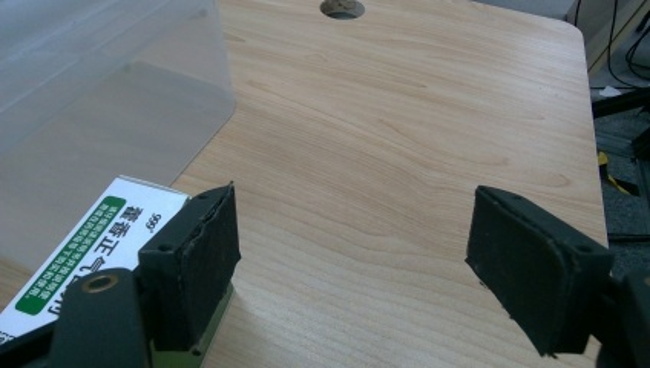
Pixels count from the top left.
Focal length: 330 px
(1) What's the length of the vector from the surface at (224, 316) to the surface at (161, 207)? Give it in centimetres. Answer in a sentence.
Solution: The Euclidean distance from the surface at (224, 316) to the surface at (161, 207) measures 9.3 cm.
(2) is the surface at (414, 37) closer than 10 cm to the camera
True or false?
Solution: False.
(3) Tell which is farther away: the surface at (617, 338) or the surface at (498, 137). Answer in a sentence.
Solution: Comparing how far the surface at (617, 338) and the surface at (498, 137) are from the camera, the farther is the surface at (498, 137).
